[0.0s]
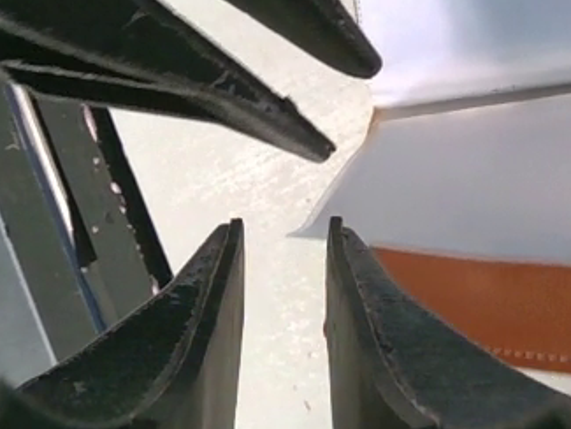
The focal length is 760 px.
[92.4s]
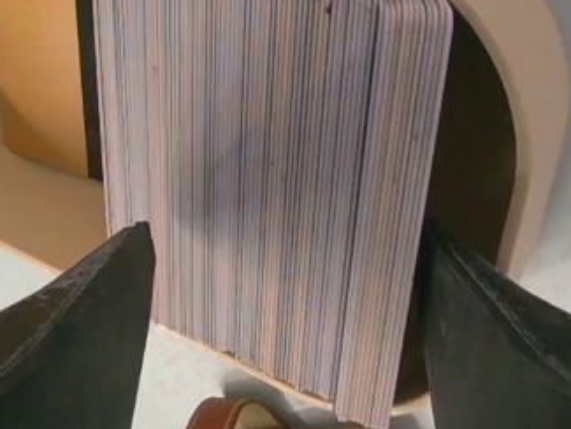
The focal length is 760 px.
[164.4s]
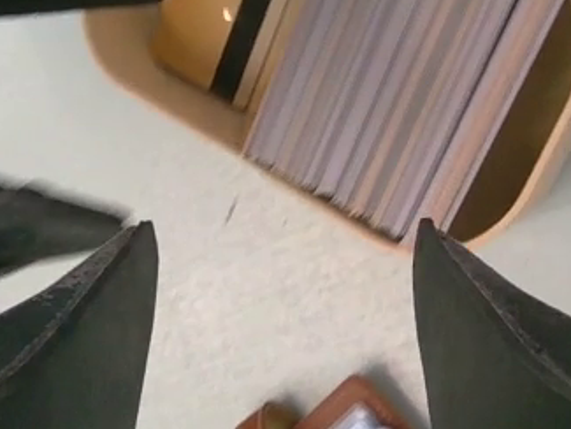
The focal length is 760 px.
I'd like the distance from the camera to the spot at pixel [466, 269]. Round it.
11 centimetres
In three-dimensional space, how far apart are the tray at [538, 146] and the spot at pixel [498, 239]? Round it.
6 centimetres
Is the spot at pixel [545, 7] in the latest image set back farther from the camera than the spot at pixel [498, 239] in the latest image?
no
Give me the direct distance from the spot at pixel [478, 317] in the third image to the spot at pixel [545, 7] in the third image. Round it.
13 centimetres
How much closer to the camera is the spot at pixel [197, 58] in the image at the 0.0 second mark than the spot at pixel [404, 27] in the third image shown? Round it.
7 centimetres
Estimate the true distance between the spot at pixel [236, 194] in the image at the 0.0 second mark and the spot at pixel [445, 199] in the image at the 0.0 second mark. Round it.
14 centimetres
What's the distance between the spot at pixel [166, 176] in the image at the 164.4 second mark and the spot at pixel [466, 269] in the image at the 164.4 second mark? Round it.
24 centimetres
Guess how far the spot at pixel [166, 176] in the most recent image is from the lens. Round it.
34 centimetres
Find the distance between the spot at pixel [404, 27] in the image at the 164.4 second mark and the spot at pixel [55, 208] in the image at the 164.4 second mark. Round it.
11 centimetres
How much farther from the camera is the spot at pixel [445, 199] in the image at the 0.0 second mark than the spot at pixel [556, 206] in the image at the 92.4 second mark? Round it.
3 centimetres
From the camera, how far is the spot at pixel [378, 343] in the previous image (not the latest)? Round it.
14 centimetres
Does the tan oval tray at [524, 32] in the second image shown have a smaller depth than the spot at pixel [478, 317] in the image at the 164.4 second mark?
no
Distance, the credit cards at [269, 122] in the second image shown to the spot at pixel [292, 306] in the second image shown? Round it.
4 centimetres
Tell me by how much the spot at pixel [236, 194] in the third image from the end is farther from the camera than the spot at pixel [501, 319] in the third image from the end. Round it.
13 centimetres
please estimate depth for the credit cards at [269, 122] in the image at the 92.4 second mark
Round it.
13 centimetres
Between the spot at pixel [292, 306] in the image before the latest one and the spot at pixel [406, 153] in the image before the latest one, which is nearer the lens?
the spot at pixel [406, 153] in the image before the latest one
